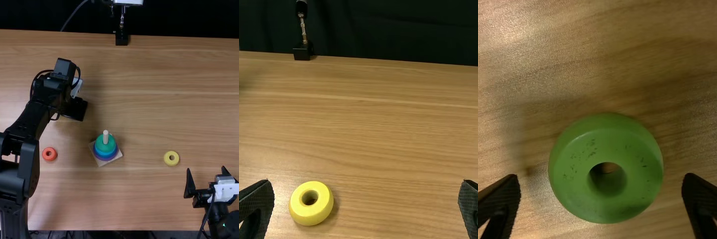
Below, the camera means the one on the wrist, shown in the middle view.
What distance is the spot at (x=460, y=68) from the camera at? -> ~55.8 centimetres
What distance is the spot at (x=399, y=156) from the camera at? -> ~29.2 centimetres
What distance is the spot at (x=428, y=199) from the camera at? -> ~23.7 centimetres
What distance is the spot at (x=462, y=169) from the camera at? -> ~27.4 centimetres
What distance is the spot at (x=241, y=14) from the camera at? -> ~69.3 centimetres
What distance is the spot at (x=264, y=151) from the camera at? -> ~29.7 centimetres
